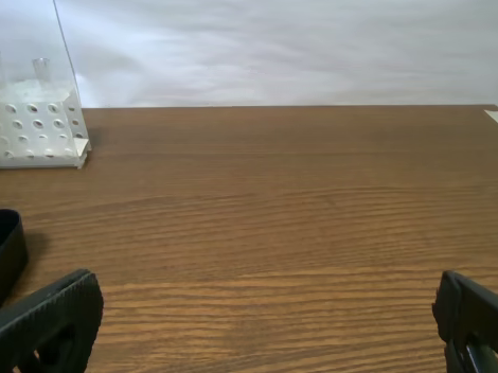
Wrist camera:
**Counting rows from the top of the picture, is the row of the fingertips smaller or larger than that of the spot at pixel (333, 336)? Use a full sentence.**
The row number is smaller for the fingertips.

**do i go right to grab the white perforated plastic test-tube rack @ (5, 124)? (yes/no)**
No

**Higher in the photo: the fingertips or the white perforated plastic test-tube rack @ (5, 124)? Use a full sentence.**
In the photo, the white perforated plastic test-tube rack @ (5, 124) appears higher than the fingertips.

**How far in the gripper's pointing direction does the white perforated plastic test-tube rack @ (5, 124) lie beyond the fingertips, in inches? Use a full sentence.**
Measured along the approach axis, the fingertips are short of the white perforated plastic test-tube rack @ (5, 124) by 11.0 in.

